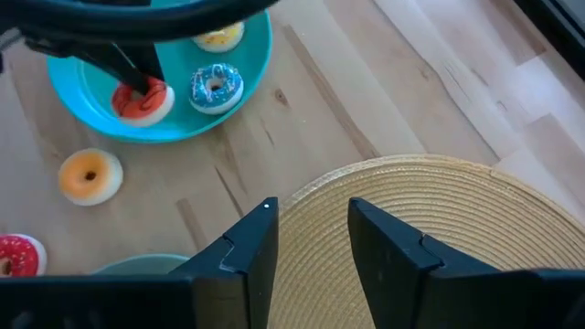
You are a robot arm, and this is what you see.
left-right and up-down from the gripper's centerline to the teal plate located at x=84, y=86 (cm; positive means right and down) = [-20, -3]
fingertip-to-donut located at x=90, y=170 lateral offset (cm; count right as positive) = -18
